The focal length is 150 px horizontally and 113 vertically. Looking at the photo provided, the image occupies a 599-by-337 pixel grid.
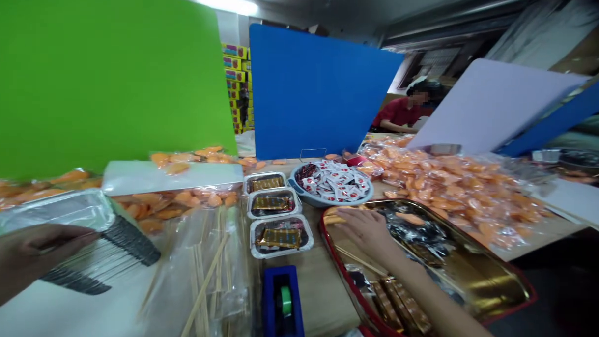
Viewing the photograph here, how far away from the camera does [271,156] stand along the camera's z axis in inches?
30.96

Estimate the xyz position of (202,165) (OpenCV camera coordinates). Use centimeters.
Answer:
(-32.3, -1.6, 49.8)

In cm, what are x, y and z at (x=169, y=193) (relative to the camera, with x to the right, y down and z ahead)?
(-39.7, 10.0, 45.3)

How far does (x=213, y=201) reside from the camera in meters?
0.467

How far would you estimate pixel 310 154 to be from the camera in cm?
86.4

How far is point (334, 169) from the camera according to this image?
57.0cm

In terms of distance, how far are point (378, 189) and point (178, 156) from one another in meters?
0.809

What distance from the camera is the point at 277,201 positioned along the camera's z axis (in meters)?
0.409

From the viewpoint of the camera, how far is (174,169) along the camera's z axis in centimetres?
44.9

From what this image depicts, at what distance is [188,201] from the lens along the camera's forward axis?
451 mm

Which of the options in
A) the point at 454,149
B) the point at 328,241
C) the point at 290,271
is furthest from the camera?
the point at 454,149

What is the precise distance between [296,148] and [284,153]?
0.235 feet

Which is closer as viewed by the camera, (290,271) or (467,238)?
(290,271)

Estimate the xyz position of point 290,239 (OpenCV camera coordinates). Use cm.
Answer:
(-1.9, 20.4, 33.6)

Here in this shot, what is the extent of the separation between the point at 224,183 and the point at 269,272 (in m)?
0.331

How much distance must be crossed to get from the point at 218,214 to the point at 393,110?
6.406ft

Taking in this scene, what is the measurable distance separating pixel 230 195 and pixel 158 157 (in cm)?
27.3

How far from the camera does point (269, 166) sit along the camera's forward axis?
29.41 inches

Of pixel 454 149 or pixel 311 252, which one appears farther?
pixel 454 149

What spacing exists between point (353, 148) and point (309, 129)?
1.124 feet

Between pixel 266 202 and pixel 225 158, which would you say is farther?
pixel 225 158

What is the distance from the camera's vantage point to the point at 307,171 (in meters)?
0.595

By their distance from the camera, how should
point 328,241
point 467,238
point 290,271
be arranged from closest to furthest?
1. point 290,271
2. point 328,241
3. point 467,238
